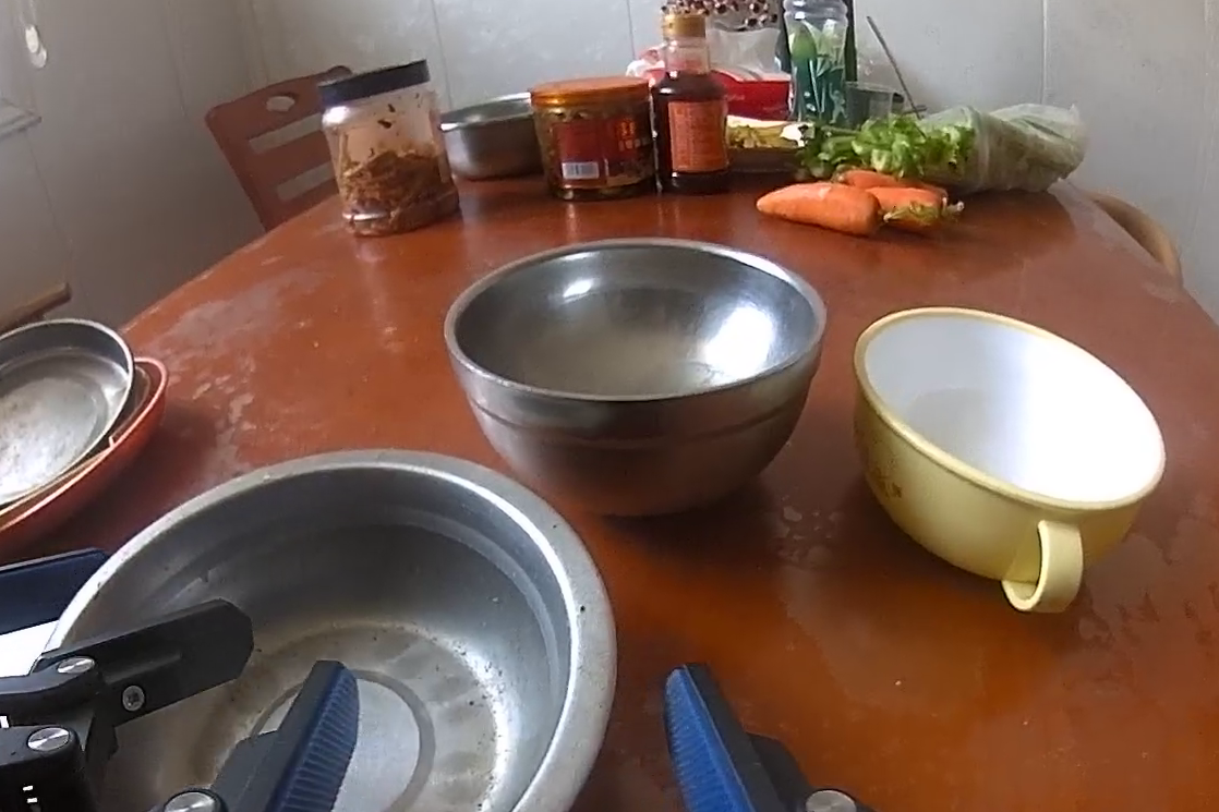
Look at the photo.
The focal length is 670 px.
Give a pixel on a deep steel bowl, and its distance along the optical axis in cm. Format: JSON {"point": [632, 376], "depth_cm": 23}
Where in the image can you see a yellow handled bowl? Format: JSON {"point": [1004, 452]}
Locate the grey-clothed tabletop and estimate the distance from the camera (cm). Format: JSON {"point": null, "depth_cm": null}
